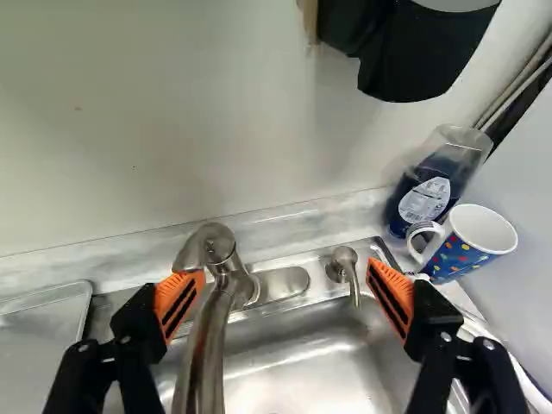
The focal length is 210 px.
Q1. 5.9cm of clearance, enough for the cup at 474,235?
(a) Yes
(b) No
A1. (b)

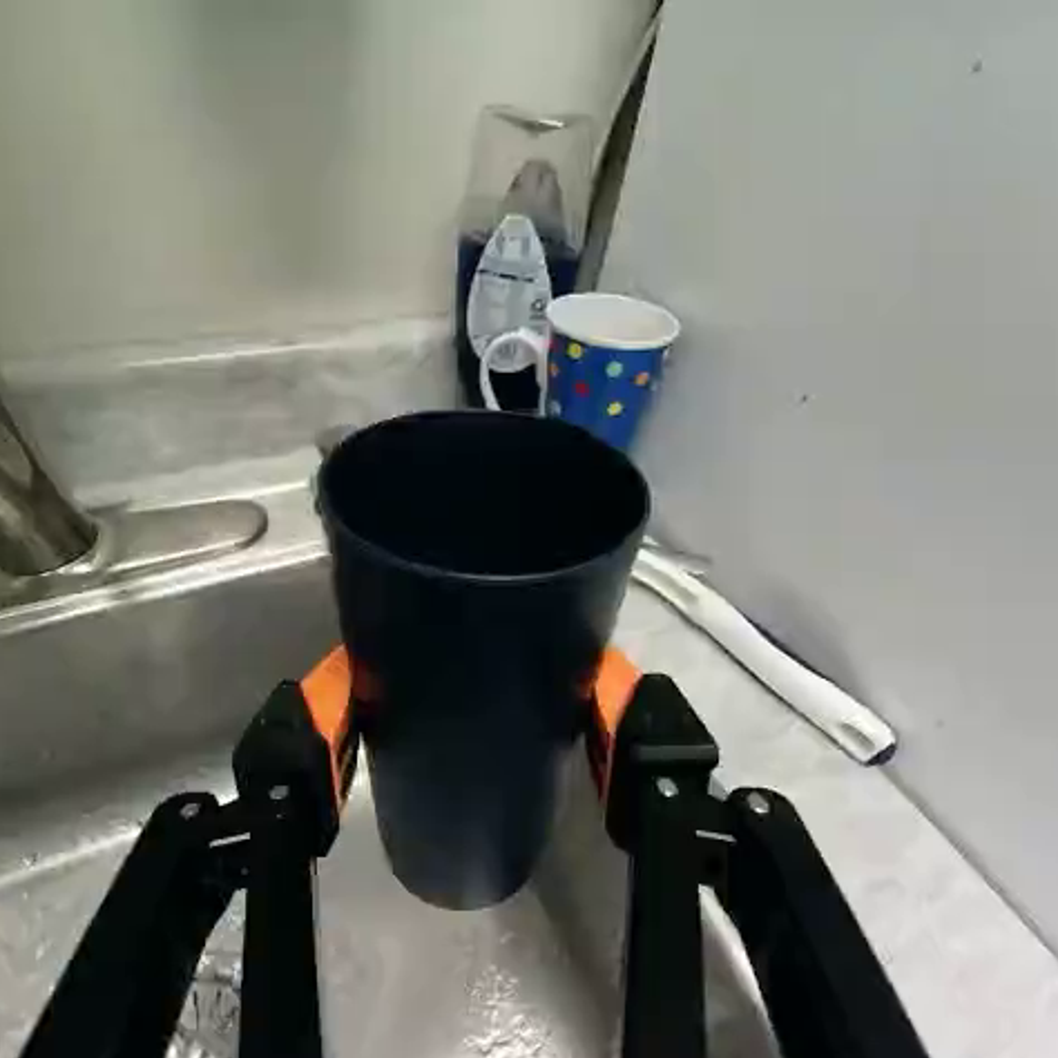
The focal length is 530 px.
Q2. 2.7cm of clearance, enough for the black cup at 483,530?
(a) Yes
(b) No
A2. (b)

